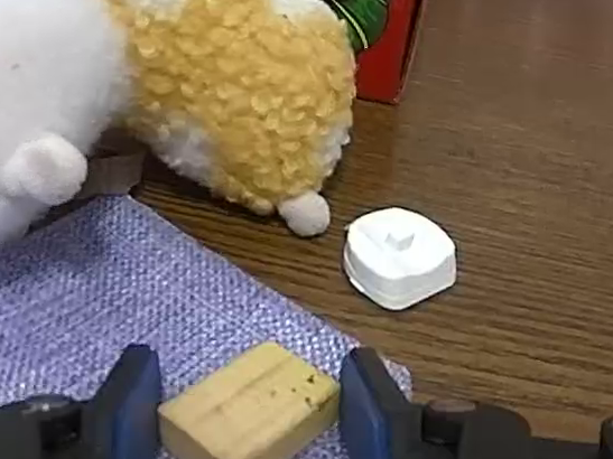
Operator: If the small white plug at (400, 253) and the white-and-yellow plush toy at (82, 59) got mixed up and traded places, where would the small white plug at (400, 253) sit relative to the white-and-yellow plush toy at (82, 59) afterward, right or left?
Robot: Left
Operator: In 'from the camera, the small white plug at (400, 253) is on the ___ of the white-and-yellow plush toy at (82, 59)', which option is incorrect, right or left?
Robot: Left
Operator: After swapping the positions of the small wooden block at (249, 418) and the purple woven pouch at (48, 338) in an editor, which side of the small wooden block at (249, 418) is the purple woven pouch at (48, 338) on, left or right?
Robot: Right
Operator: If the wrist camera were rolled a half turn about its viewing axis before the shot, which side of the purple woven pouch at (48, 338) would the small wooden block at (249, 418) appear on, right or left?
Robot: Left
